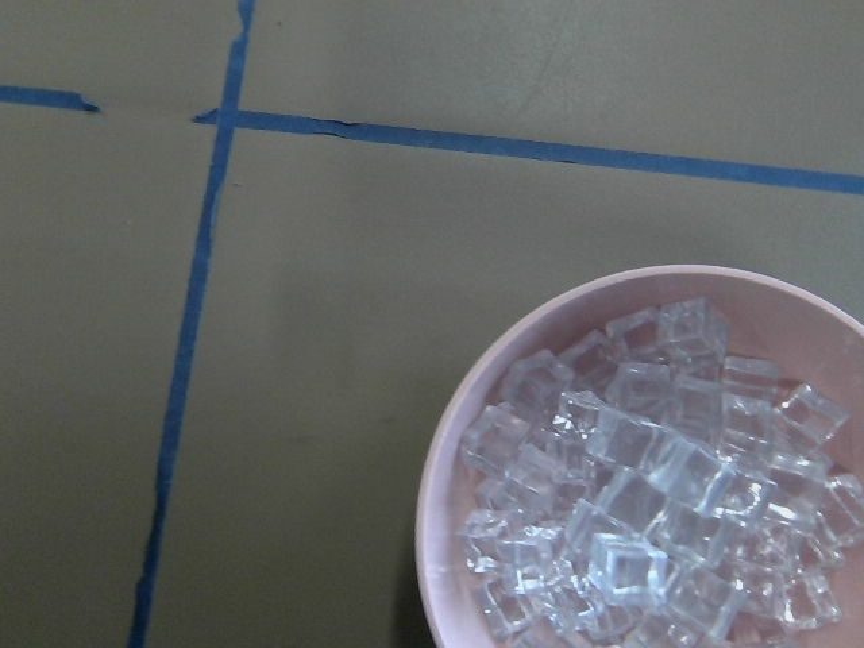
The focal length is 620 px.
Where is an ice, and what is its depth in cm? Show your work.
Location: (640, 388)
Endpoints: (632, 413), (649, 364)
Apparent size = sqrt((649 - 632)^2 + (413 - 364)^2) = 52 px
Physical size: about 2.4 cm
Depth = focal length * physical size / apparent size = 620 * 2.4 / 52 = 28.6 cm
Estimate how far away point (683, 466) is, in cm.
26.6
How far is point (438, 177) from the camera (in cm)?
34.4
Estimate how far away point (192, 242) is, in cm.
34.6
